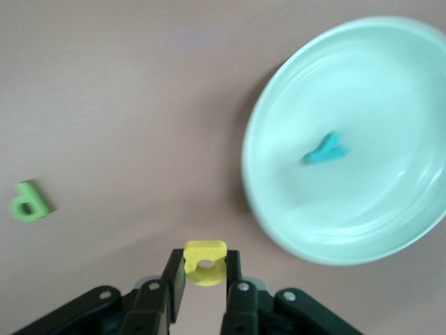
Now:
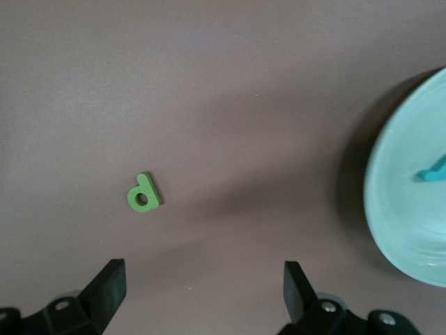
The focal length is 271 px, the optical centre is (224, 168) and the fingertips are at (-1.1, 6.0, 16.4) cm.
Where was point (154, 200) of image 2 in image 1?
[43, 209]
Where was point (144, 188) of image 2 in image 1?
[30, 197]
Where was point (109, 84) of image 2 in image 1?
out of view
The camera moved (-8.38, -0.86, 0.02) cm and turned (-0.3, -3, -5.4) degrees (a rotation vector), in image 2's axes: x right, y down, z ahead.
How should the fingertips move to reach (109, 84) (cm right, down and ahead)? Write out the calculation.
Match in image 1: out of view, so can't triangulate
Estimated depth ≈ 21.1 cm
Right of the camera ≈ -9.1 cm
Down from the camera ≈ -6.6 cm
Offset = (right, down, depth) − fingertips = (-9.1, -6.6, 21.1) − (-1.1, 6.0, 16.4) = (-8.0, -12.6, 4.7) cm
Would closing now pinch that exact spot? no
